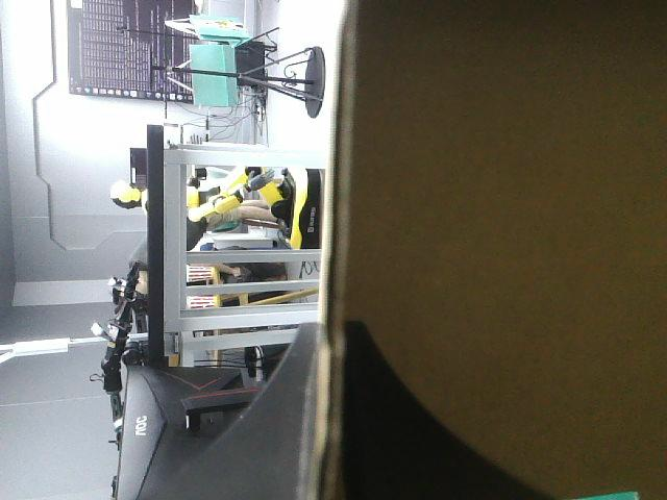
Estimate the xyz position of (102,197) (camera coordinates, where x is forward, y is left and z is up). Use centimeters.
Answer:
(479.6, 209.6, 24.9)

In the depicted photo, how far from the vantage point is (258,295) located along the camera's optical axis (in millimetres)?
2579

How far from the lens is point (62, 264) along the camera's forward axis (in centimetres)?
489.4

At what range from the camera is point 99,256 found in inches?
193.70

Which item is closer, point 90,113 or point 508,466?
point 508,466

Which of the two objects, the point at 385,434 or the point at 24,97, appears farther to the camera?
the point at 24,97

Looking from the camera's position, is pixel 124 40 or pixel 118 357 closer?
pixel 118 357

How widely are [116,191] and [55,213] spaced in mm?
1844

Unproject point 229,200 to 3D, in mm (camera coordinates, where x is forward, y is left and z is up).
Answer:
(3092, 598, 143)

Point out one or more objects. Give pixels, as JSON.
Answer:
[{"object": "board", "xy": [500, 208]}]

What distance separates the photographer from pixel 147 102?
464.5 cm

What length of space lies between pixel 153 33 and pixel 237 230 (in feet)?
7.170

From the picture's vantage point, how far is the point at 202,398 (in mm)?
1389

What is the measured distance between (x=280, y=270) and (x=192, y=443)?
5.861 feet

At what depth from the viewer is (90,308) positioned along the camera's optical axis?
15.203 feet

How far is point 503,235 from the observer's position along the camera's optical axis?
0.143m

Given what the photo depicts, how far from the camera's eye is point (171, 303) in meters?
1.593

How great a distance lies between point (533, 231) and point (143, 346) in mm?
1640
